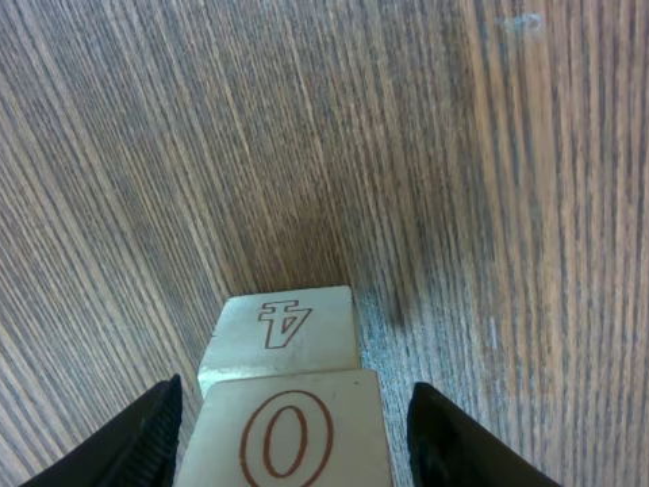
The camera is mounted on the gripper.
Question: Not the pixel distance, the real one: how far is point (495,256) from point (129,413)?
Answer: Approx. 8.2cm

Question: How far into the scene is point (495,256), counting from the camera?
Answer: Approx. 10.2cm

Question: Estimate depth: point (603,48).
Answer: Approx. 8.5cm

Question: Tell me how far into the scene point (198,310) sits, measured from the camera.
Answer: Approx. 10.9cm

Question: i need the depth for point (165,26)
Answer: Approx. 8.3cm

